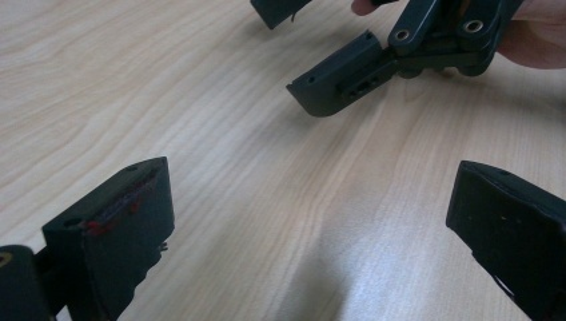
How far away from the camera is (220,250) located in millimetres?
123

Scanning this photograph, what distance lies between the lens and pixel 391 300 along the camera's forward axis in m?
0.125

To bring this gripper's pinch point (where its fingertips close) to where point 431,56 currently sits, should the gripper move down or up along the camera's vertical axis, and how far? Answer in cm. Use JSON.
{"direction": "up", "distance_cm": 4.5}

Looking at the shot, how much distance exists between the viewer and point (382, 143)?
173 mm

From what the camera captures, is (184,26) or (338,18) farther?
(338,18)

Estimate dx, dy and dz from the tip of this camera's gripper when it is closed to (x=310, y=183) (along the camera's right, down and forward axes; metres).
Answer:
(0.004, 0.004, 0.035)

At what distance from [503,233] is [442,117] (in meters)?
0.145

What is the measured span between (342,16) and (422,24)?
0.152 meters

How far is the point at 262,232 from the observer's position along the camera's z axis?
13.0 cm

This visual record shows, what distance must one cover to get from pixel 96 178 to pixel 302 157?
98 millimetres

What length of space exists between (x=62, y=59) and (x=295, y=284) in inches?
6.75

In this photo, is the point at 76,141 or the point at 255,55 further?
the point at 255,55

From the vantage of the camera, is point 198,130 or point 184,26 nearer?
point 198,130

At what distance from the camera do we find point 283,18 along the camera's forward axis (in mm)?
185

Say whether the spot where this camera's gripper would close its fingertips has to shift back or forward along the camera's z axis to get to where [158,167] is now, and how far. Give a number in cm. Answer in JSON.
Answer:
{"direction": "back", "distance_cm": 3.4}

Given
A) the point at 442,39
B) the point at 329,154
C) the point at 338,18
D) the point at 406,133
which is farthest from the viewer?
the point at 338,18

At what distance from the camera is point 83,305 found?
57 millimetres

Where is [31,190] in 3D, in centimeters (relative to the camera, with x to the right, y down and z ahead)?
(-10.5, 1.2, 12.0)

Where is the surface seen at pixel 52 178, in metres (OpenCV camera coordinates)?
(-0.100, 0.008, 0.124)

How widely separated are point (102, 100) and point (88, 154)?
0.033 meters

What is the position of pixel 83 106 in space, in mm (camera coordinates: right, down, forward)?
(-102, -28, 146)

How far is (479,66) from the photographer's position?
10.4cm

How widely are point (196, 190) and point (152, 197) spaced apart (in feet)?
0.193

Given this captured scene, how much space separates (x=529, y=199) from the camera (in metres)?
0.065

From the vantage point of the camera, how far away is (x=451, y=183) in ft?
0.546

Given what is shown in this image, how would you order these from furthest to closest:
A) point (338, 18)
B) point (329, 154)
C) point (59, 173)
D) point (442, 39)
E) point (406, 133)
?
point (338, 18) > point (406, 133) > point (329, 154) > point (59, 173) > point (442, 39)

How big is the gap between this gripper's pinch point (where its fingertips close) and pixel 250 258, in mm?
43
